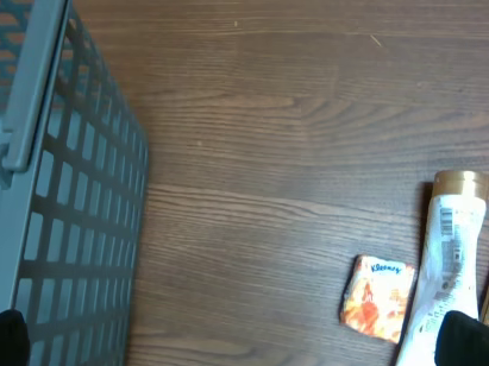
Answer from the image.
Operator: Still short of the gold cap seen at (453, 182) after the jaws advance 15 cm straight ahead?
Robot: Yes.
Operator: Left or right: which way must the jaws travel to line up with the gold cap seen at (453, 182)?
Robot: Right.
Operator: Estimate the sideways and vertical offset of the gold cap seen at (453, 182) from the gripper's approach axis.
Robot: Right by 21.6 cm, then down by 7.7 cm.
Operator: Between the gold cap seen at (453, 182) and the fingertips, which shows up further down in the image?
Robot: The fingertips.
